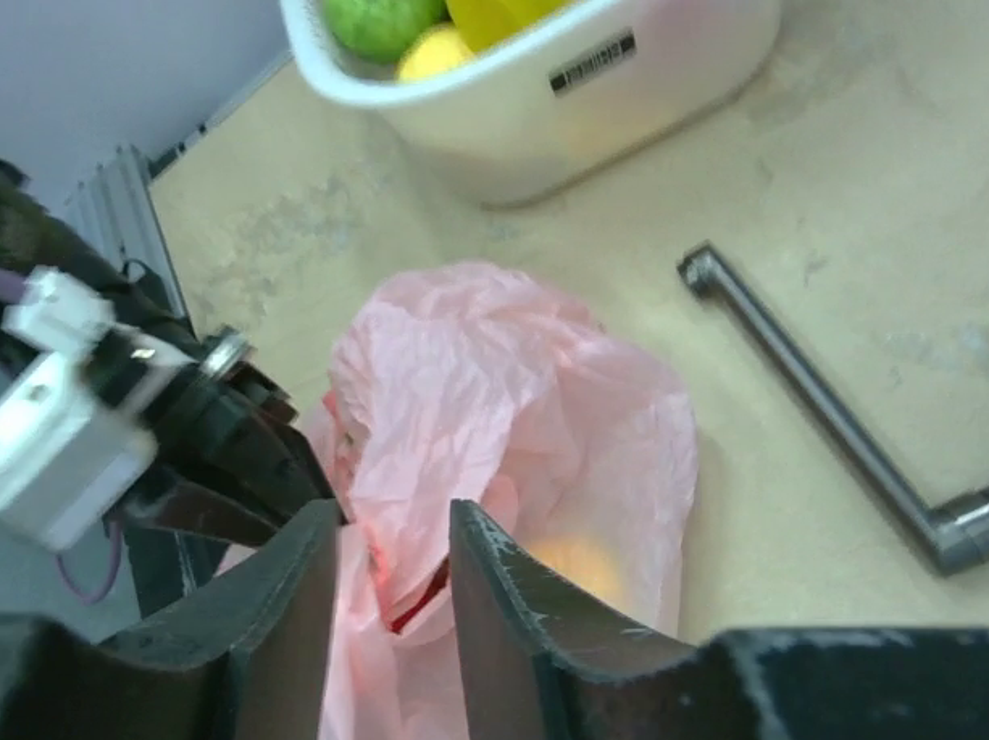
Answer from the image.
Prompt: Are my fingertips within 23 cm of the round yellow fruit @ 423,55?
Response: No

